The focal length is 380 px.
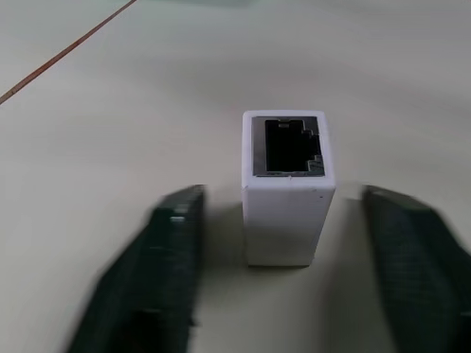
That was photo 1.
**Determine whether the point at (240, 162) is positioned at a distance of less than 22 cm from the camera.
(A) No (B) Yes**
B

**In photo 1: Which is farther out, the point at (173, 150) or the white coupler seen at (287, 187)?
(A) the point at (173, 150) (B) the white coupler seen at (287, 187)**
A

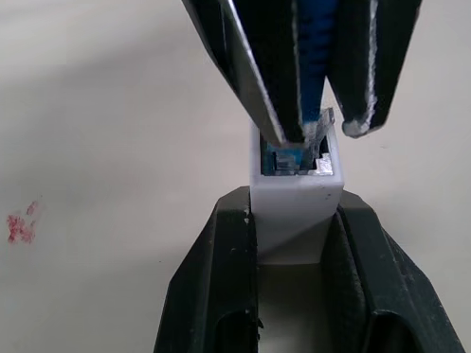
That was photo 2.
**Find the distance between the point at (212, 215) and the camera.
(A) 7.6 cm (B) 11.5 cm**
A

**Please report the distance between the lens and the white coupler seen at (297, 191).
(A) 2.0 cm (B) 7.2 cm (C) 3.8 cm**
B

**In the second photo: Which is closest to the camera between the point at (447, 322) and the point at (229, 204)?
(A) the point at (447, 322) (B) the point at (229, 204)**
A

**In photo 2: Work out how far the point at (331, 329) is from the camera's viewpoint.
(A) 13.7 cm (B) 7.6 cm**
B

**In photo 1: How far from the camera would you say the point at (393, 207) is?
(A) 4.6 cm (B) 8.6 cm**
B

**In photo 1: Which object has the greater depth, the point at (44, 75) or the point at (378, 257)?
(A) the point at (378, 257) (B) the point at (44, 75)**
B

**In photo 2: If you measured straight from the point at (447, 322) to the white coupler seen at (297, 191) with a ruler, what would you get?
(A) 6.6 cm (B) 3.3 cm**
B

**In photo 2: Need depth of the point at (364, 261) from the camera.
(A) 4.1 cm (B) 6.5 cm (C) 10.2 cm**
B

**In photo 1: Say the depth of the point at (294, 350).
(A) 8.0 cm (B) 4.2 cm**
A

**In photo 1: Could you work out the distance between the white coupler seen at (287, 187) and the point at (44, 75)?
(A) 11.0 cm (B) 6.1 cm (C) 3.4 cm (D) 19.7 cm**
A

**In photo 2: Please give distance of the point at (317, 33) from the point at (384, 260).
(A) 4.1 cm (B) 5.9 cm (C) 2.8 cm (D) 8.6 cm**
A

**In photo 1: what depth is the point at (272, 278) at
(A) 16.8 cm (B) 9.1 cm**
B

